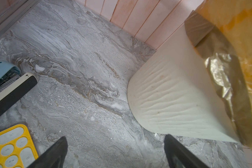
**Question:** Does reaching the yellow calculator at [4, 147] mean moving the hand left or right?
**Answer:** Left

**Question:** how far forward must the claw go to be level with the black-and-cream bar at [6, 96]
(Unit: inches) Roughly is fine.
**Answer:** Around 4in

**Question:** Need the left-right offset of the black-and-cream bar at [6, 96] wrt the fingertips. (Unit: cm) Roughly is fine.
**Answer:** Left 19cm

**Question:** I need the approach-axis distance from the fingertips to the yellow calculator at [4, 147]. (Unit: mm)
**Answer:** Around 49mm

